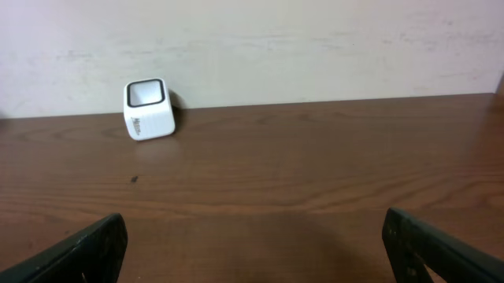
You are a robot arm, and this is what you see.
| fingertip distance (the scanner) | 17.1 inches |
